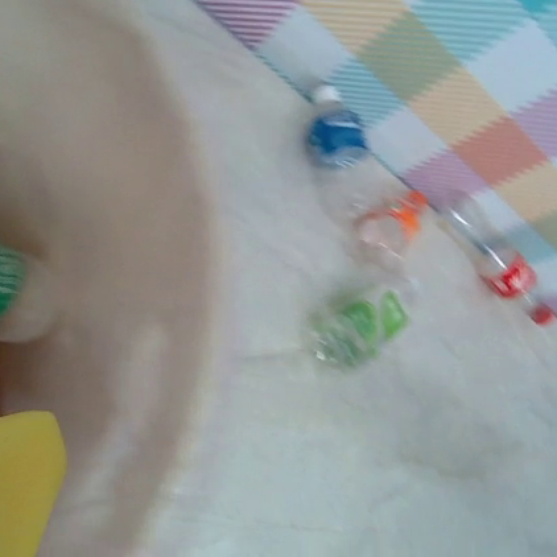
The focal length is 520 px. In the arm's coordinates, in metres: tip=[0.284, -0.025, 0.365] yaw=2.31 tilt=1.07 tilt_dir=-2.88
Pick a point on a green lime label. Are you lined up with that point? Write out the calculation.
Green lime label: at (0, 285)
Where the gripper would land, going straight down: (172, 453)
Gap right in the picture ≈ -0.036 m
Gap up in the picture ≈ 0.071 m
Picture right, in the arm's axes = (cos(yaw), sin(yaw)) = (cos(2.31), sin(2.31)) = (-0.674, 0.739)
Picture up, in the arm's axes = (-sin(yaw), cos(yaw)) = (-0.739, -0.674)
Move = gap right * picture right + gap up * picture up = -0.036 * (-0.674, 0.739) + 0.071 * (-0.739, -0.674) = (-0.028, -0.074) m
New position = tip + move = (0.284, -0.025) + (-0.028, -0.074) = (0.256, -0.099) m
Length of the move = sqrt((-0.028)^2 + (-0.074)^2) = 0.079 m
Lined up (within 0.02 m)? 0.079 >= 0.02, so no
